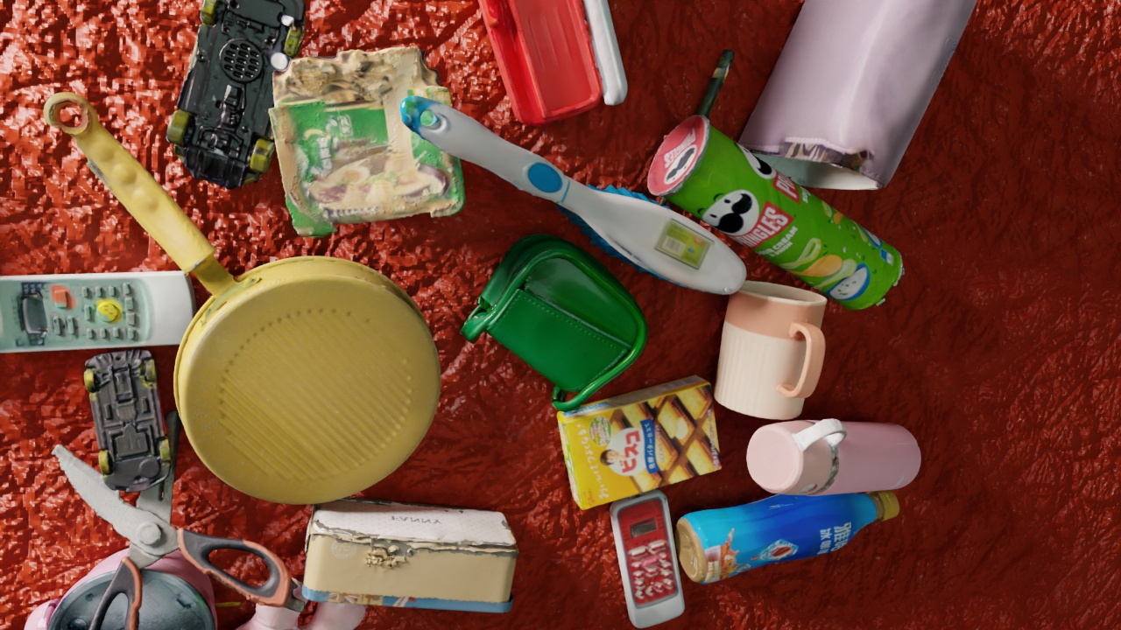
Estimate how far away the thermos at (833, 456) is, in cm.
71.3
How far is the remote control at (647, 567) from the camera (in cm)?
76.1
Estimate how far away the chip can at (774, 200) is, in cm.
68.3
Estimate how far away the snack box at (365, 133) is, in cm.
57.7
